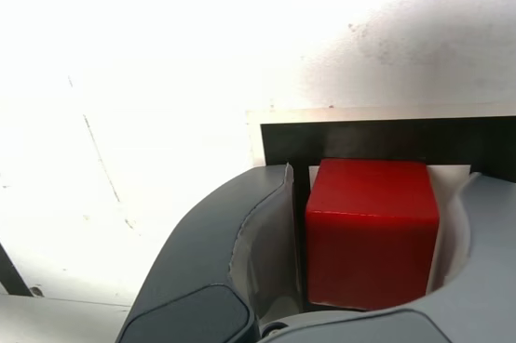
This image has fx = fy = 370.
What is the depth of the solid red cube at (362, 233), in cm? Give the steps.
Actual size ≈ 3.9 cm
Edges: (307, 232), (436, 236)
Size in pixels = √((436 − 307)² + (236 − 232)²) = 129 px
Distance = focal length × actual size ÷ size in pixels = 370 × 3.9 ÷ 129 = 11.2 cm
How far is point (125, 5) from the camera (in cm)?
13.0
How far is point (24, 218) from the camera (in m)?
0.20
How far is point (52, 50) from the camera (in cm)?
14.5
